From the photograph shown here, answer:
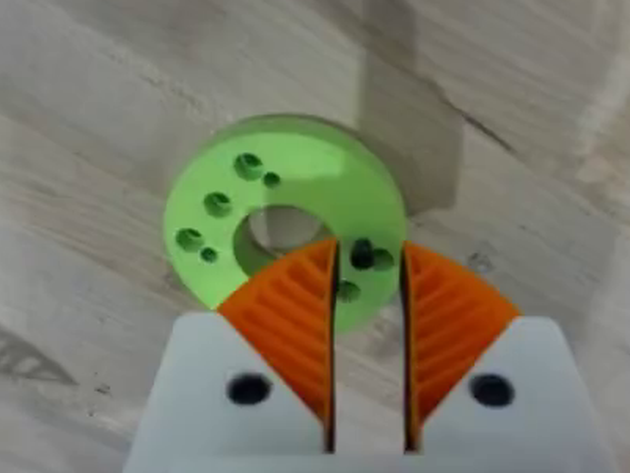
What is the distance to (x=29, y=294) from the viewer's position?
258 millimetres

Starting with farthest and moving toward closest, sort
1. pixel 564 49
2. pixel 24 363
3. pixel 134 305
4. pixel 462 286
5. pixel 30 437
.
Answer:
pixel 30 437 > pixel 24 363 > pixel 134 305 > pixel 564 49 > pixel 462 286

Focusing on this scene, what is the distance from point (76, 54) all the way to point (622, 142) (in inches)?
7.40

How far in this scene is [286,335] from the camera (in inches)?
5.26

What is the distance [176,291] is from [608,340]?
18.6 cm

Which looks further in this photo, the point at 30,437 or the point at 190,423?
the point at 30,437

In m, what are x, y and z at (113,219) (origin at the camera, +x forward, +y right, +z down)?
(0.233, -0.079, -0.007)

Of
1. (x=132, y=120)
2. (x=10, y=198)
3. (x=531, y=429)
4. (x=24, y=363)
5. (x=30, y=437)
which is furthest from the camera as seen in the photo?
(x=30, y=437)

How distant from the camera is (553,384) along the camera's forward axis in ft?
0.368

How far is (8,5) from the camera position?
0.192m

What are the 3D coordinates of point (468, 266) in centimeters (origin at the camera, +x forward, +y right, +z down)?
(22.7, 6.2, 1.2)

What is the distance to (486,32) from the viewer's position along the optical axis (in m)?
0.178

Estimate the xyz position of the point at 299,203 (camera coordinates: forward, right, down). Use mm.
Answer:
(197, -5, -11)

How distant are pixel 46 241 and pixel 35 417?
115 millimetres

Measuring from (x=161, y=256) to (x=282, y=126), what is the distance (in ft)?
0.277

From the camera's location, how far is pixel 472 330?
0.133 metres

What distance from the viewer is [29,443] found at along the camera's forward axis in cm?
31.7

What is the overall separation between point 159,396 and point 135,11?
128 millimetres

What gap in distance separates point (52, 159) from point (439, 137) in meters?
0.142

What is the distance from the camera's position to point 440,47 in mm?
183

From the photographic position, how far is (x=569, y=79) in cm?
18.3

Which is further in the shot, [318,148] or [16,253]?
[16,253]

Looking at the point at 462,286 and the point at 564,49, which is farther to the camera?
the point at 564,49
